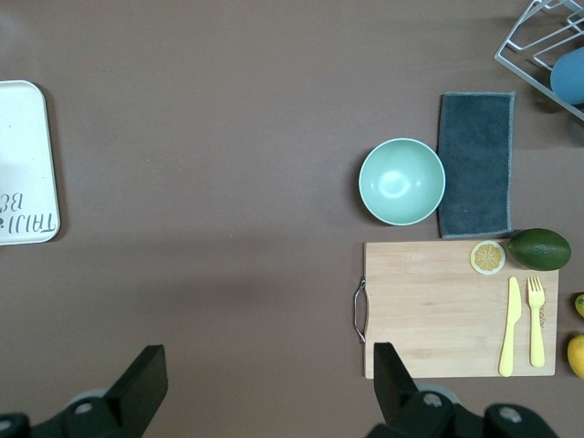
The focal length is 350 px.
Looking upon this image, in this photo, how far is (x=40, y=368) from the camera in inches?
24.14

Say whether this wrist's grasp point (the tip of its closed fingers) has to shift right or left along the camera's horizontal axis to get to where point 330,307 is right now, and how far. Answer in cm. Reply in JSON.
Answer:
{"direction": "right", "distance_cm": 7.4}

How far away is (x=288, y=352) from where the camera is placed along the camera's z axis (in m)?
0.611

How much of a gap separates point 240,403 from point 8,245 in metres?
0.483

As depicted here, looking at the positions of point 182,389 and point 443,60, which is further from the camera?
point 182,389

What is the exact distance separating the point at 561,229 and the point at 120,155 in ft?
2.482

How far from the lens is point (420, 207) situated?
56.1 cm

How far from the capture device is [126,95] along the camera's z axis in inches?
22.85

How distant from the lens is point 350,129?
0.585 m

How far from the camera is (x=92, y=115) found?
1.912 feet

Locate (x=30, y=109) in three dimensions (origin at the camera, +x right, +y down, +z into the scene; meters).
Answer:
(-0.436, -0.183, 0.579)

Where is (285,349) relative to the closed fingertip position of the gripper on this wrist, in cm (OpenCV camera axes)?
(-0.5, 16.4, 44.7)

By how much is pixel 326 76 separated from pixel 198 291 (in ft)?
1.377

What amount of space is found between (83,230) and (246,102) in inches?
13.83

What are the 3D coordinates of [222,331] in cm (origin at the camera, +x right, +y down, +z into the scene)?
(-12.4, 19.2, 60.8)

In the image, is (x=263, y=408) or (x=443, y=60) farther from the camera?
(x=263, y=408)

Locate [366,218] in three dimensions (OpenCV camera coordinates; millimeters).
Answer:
(122, -3, 595)

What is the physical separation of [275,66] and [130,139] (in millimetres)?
270

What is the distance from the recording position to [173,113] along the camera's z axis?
1.911 ft

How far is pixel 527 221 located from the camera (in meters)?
0.595

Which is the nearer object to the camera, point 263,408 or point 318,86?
point 318,86

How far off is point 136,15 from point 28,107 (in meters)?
0.234

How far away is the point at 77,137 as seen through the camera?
585 millimetres

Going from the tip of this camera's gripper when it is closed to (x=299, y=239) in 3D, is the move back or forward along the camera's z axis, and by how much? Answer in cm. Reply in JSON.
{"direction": "forward", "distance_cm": 43.3}

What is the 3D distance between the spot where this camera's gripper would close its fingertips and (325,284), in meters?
0.446
